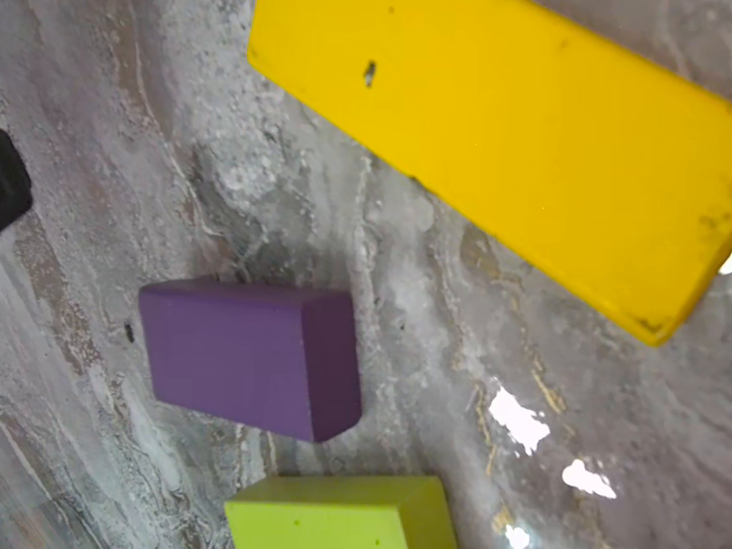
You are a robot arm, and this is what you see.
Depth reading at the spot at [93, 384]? The camera is 0.218 m from the spot at [93, 384].
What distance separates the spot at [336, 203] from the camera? Around 0.126 m.
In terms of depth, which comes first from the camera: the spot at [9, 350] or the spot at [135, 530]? The spot at [135, 530], I think.
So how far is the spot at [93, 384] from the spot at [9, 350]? Best guess: 0.067 m.
